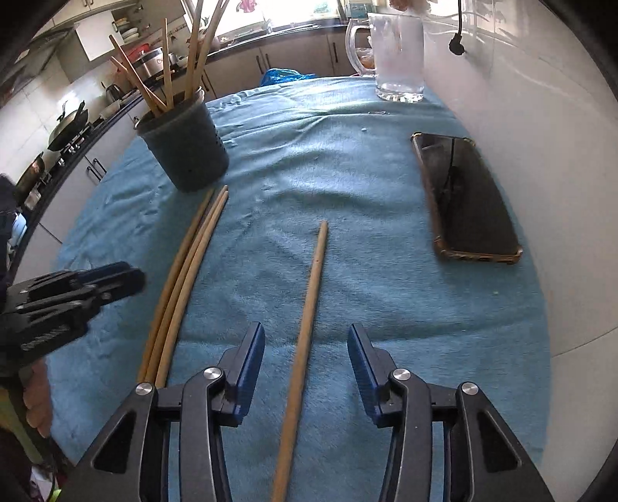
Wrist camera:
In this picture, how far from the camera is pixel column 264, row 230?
19.0 centimeters from the camera.

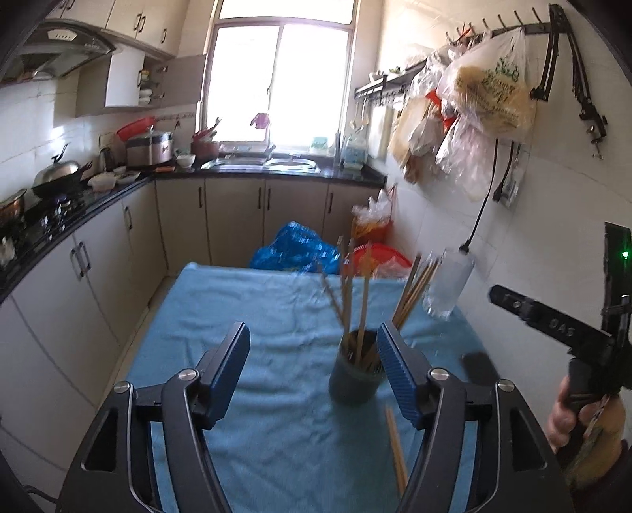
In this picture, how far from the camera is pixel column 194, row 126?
152.6 centimeters from the camera.

